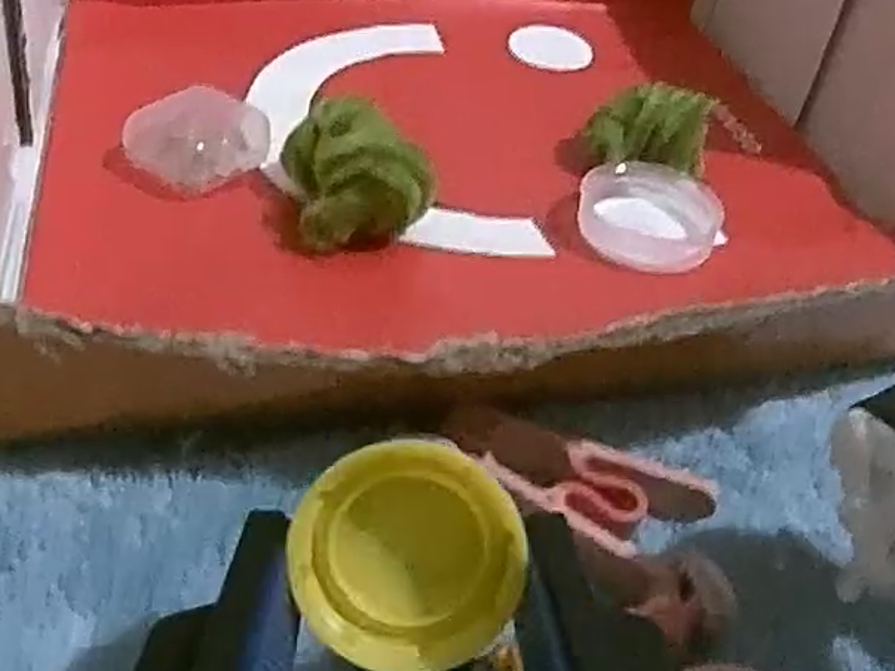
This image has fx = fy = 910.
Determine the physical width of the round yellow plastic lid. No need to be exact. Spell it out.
three centimetres
